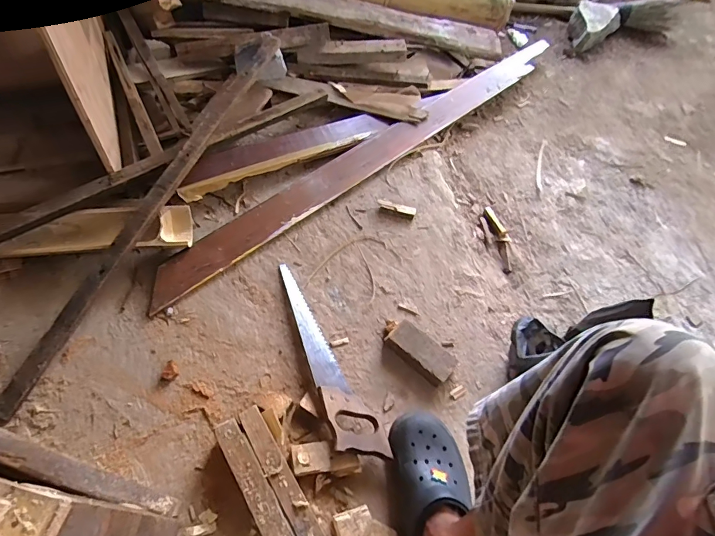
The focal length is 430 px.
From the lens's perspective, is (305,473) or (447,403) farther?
(447,403)

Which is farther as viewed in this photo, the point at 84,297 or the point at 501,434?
the point at 84,297

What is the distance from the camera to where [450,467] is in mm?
690

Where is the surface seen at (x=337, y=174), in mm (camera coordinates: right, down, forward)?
(-51, -226, 1033)

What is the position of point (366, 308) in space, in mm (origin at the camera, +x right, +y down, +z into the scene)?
(16, 83, 889)

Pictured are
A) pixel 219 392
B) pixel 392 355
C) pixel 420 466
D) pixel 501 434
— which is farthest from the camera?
pixel 392 355

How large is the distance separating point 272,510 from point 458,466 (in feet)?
0.984

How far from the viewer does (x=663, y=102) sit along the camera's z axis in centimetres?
143.8

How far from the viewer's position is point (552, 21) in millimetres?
1539

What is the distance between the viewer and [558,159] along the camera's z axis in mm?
1255

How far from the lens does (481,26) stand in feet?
4.565

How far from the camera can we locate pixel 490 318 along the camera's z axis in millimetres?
924

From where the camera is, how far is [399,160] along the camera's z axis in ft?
3.613

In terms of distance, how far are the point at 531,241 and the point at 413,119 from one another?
0.438 metres

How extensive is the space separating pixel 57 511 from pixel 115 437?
42.2 centimetres

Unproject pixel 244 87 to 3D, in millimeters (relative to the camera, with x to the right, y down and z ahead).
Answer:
(-267, -424, 982)

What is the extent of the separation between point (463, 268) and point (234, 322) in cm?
51.2

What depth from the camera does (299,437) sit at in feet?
2.409

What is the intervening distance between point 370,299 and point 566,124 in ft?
2.878

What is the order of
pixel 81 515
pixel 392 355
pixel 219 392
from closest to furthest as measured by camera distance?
pixel 81 515 < pixel 219 392 < pixel 392 355

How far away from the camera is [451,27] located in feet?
4.337

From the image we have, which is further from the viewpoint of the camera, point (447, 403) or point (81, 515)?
point (447, 403)

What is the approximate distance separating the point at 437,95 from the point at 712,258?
2.636ft
